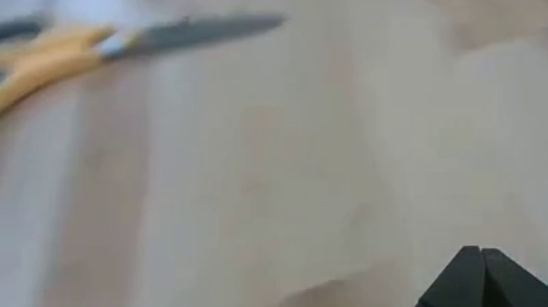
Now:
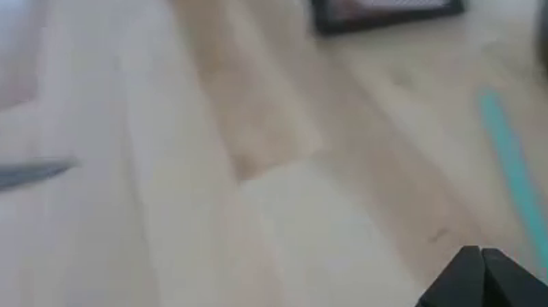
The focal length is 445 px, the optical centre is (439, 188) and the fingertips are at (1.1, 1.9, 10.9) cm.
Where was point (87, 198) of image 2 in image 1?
[298, 57]
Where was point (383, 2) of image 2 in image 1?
out of view
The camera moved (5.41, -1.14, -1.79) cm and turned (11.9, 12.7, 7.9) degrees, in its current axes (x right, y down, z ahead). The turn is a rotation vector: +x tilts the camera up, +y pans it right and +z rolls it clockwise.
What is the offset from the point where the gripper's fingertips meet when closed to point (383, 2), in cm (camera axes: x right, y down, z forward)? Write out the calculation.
In image 1: out of view, so can't triangulate
Depth by eye ≈ 30.1 cm
Right of the camera = (x - centre x) · depth / focal length = (383 - 439) · 30.1 / 445 = -3.8 cm
Down from the camera = (y - centre y) · depth / focal length = (2 - 188) · 30.1 / 445 = -12.6 cm
Offset = (right, down, depth) - fingertips = (-3.8, -12.6, 30.1) - (1.1, 1.9, 10.9) = (-4.9, -14.5, 19.2) cm
Is that point where the fingertips would close? no
